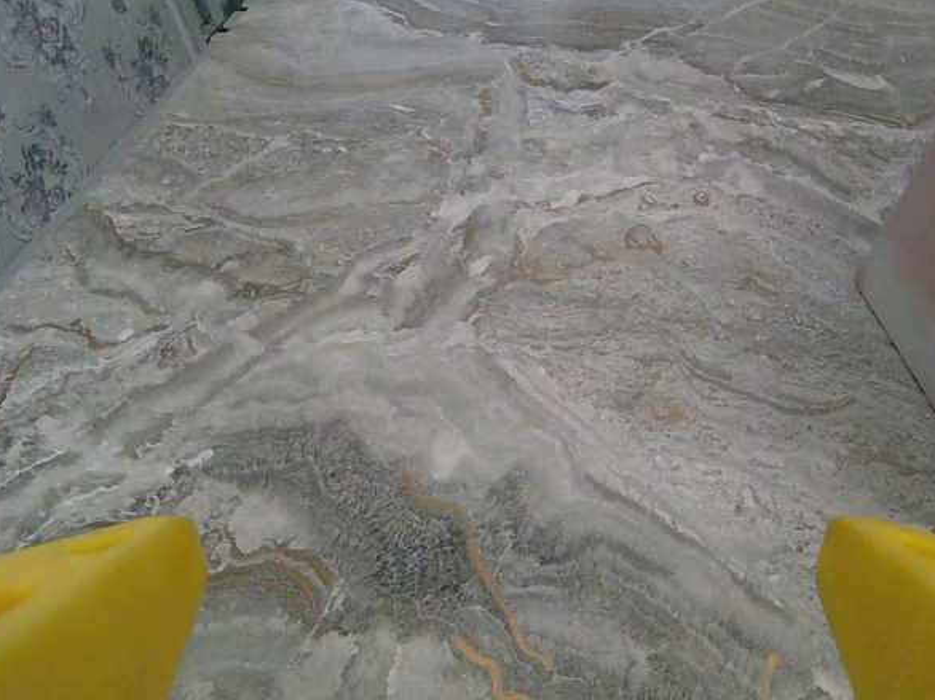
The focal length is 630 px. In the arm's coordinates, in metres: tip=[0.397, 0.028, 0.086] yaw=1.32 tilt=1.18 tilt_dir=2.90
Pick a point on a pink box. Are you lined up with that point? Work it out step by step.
Pink box: pixel (929, 278)
Where the gripper would land if lowered straight down: (519, 667)
Offset right in the image ≈ 0.120 m
Offset up in the image ≈ 0.092 m
Image right, in the arm's axes = (cos(yaw), sin(yaw)) = (cos(1.32), sin(1.32)) = (0.248, 0.969)
Image up, in the arm's axes = (-sin(yaw), cos(yaw)) = (-0.969, 0.248)
Move = offset right × image right + offset up × image up = 0.120 × (0.248, 0.969) + 0.092 × (-0.969, 0.248) = (-0.059, 0.139) m
New position = tip + move = (0.397, 0.028) + (-0.059, 0.139) = (0.338, 0.167) m
Distance to move = √((-0.059)² + 0.139²) = 0.151 m
Lined up (within 0.02 m)? 0.151 ≥ 0.02, so no
